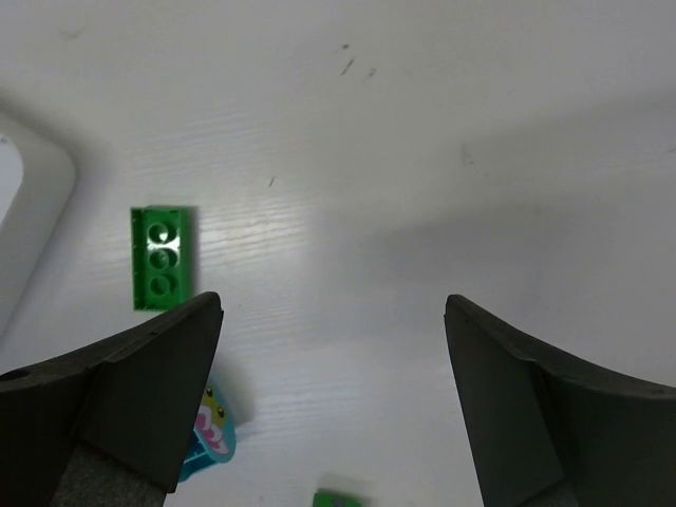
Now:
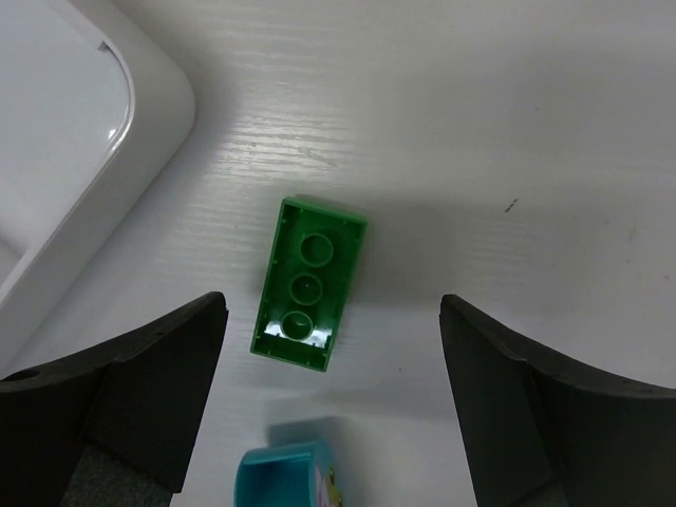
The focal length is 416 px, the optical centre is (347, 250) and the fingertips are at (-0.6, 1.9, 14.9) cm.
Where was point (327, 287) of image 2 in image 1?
[173, 257]
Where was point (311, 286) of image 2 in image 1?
[162, 258]
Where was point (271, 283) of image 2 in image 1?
[138, 262]
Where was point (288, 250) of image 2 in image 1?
[144, 240]
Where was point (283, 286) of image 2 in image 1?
[146, 263]
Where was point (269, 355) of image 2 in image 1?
[145, 309]
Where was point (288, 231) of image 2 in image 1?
[141, 228]
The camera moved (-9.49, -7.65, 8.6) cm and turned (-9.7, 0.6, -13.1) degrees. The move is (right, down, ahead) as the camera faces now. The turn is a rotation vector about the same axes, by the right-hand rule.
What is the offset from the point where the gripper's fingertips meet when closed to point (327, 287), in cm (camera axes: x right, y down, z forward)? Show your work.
In image 1: (173, 257)
Lens distortion: small
With the camera's turn undone = (173, 257) rotated by (9.7, -0.6, 13.1) degrees = (176, 145)
Parallax in x = 176 - 327 = -151 px
Pixels from centre = 176 - 347 = -171 px
Depth = (focal length * move right - pixels from centre * move ahead) / parallax = (416 * (-9.49) - (-171) * 8.6) / (-151) = (-3947.84 - (-1470.6)) / (-151) = -2477.24 / (-151) = 16.4 cm
Right of the camera = (x - centre x) * depth / focal length = (327 - 347) * 16.4 / 416 = -0.8 cm
Down from the camera = (y - centre y) * depth / focal length = (287 - 250) * 16.4 / 416 = 1.5 cm
Offset = (right, down, depth) - fingertips = (-0.8, 1.5, 16.4) - (-0.6, 1.9, 14.9) = (-0.2, -0.4, 1.5) cm
Would closing now pinch that exact spot? maybe
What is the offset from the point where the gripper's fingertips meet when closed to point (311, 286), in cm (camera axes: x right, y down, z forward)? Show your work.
In image 1: (162, 258)
Lens distortion: small
With the camera's turn undone = (162, 258) rotated by (9.7, -0.6, 13.1) degrees = (164, 144)
Parallax in x = 164 - 311 = -147 px
Pixels from centre = 164 - 347 = -183 px
Depth = (focal length * move right - pixels from centre * move ahead) / parallax = (416 * (-9.49) - (-183) * 8.6) / (-147) = (-3947.84 - (-1573.8)) / (-147) = -2374.04 / (-147) = 16.1 cm
Right of the camera = (x - centre x) * depth / focal length = (311 - 347) * 16.1 / 416 = -1.4 cm
Down from the camera = (y - centre y) * depth / focal length = (286 - 250) * 16.1 / 416 = 1.4 cm
Offset = (right, down, depth) - fingertips = (-1.4, 1.4, 16.1) - (-0.6, 1.9, 14.9) = (-0.8, -0.5, 1.2) cm
Would closing now pinch that exact spot? maybe
